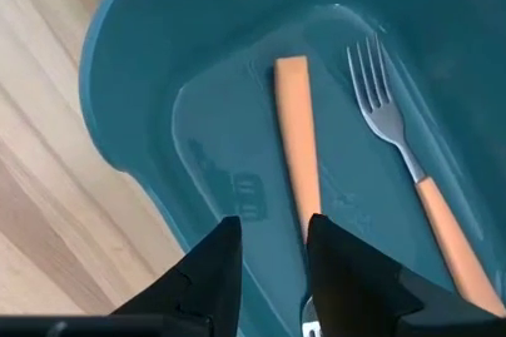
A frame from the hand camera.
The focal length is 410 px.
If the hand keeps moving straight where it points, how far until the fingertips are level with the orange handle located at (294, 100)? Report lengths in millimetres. ~131 millimetres
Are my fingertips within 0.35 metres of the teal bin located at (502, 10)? yep
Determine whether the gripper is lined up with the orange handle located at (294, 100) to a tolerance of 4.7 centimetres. yep
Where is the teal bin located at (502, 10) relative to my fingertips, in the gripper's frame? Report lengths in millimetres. right 107 millimetres / up 56 millimetres / forward 97 millimetres
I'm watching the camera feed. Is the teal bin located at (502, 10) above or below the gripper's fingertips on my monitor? above
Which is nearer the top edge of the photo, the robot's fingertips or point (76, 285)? the robot's fingertips
